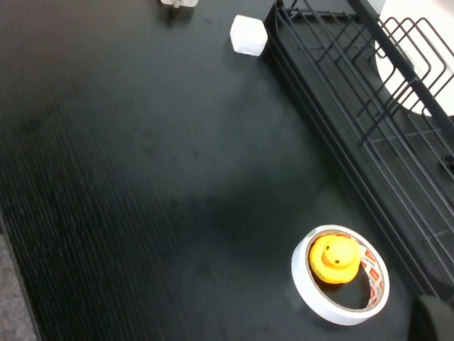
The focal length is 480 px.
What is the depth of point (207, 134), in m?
0.490
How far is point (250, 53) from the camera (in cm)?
59.0
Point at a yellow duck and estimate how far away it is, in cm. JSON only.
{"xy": [335, 257], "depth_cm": 43.4}
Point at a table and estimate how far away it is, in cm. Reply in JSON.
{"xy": [144, 200], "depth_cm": 42.1}
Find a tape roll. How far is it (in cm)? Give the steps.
Pixel: (316, 300)
Edges: (303, 239), (377, 313)
Size in the image = √((377 − 303)² + (313 − 239)²) = 105 px
True size ≈ 9.2 cm
Distance = focal length × true size ÷ size in the image = 480 × 9.2 ÷ 105 = 42.1 cm
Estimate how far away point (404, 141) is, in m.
0.601
